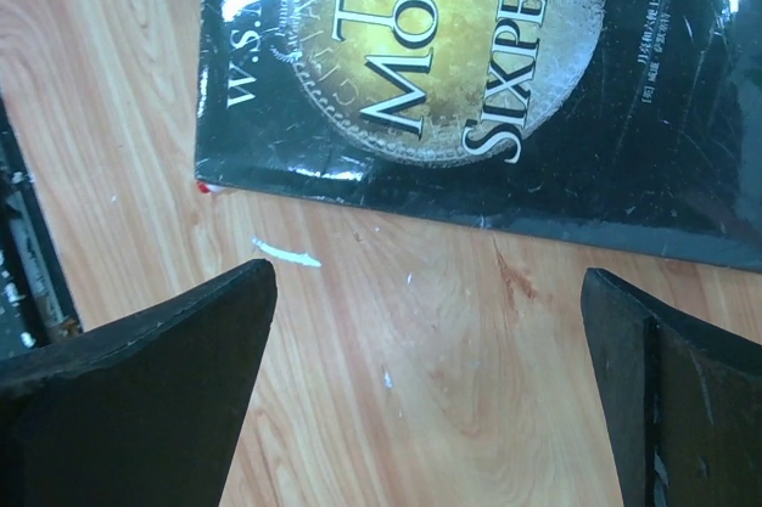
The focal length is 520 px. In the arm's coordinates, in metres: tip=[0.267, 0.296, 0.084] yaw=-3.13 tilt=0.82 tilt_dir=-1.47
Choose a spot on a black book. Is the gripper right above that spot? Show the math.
Black book: at (549, 80)
Spot straight below the gripper: (450, 244)
Offset right in the picture: about 0.038 m
Offset up in the picture: about 0.061 m
Picture right, in the arm's axes = (cos(yaw), sin(yaw)) = (cos(-3.13), sin(-3.13)) = (-1.000, -0.012)
Picture up, in the arm's axes = (-sin(yaw), cos(yaw)) = (0.012, -1.000)
Move = offset right * picture right + offset up * picture up = 0.038 * (-1.000, -0.012) + 0.061 * (0.012, -1.000) = (-0.037, -0.061) m
Goal = tip + move = (0.267, 0.296) + (-0.037, -0.061) = (0.230, 0.235) m
Length of the move = sqrt((-0.037)^2 + (-0.061)^2) = 0.071 m
Lined up (within 0.02 m)? 0.071 >= 0.02, so no
